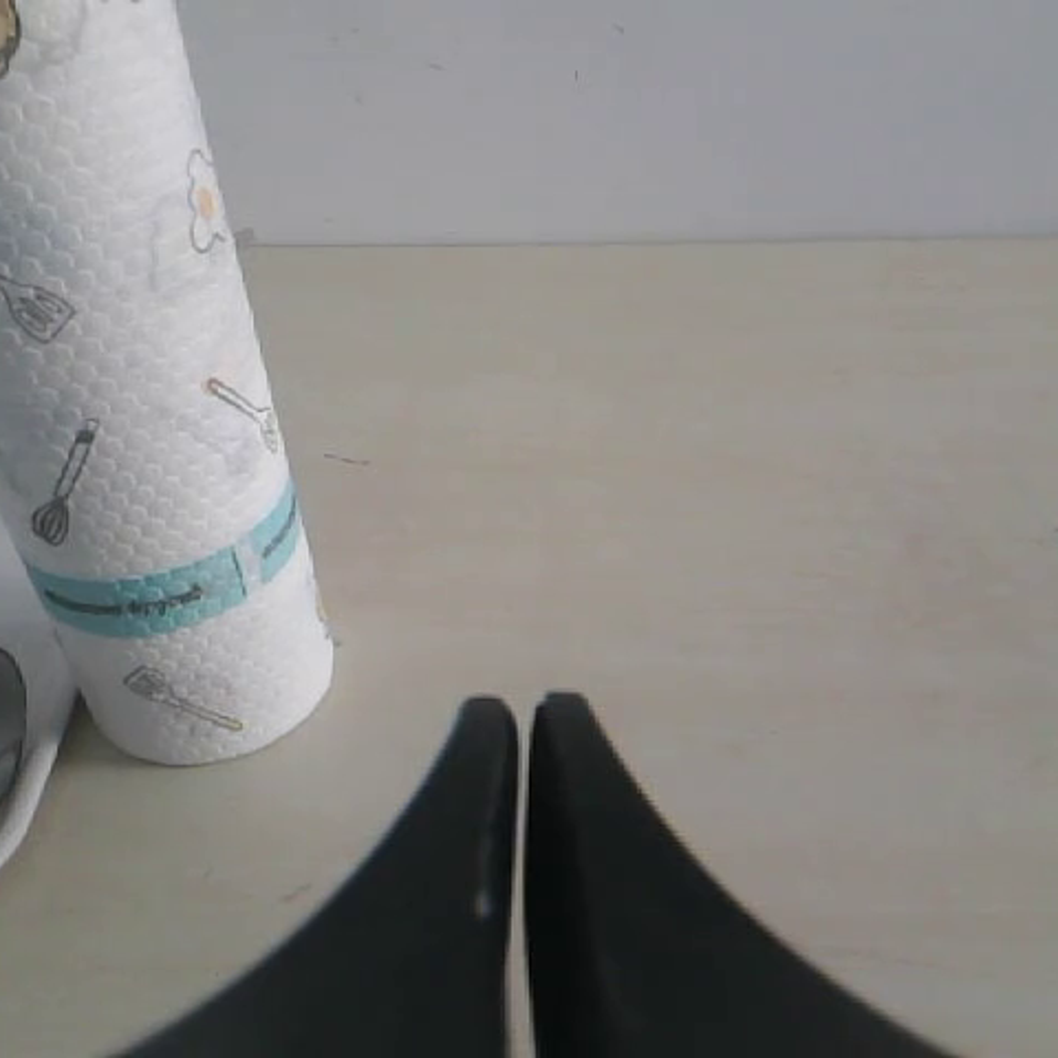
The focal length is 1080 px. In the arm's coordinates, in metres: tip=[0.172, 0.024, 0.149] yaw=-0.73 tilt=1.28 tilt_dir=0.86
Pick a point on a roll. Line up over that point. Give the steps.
Roll: at (98, 373)
Going straight down, the gripper lands: below the picture
Offset right in the picture ≈ -0.105 m
Offset up in the picture ≈ 0.150 m
Picture right, in the arm's axes = (cos(yaw), sin(yaw)) = (cos(-0.73), sin(-0.73)) = (0.745, -0.667)
Picture up, in the arm's axes = (-sin(yaw), cos(yaw)) = (0.667, 0.745)
Move = offset right · picture right + offset up · picture up = -0.105 · (0.745, -0.667) + 0.150 · (0.667, 0.745) = (0.022, 0.182) m
Goal = tip + move = (0.172, 0.024) + (0.022, 0.182) = (0.194, 0.206) m
Length of the move = √(0.022² + 0.182²) = 0.183 m
Lined up before the move (within 0.02 m)? 0.183 ≥ 0.02, so no
